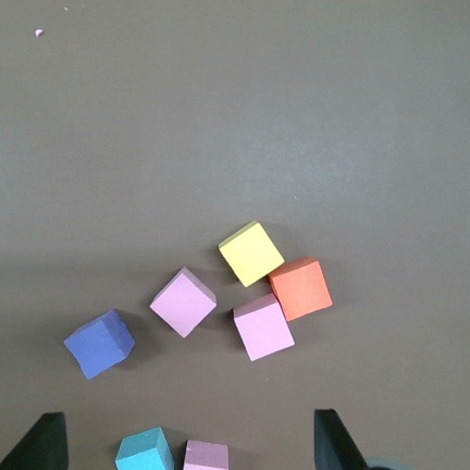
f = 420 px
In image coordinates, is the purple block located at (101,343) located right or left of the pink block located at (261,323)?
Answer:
left
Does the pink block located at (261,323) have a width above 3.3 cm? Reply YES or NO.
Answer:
YES.
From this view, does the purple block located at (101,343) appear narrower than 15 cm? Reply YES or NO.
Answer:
YES.
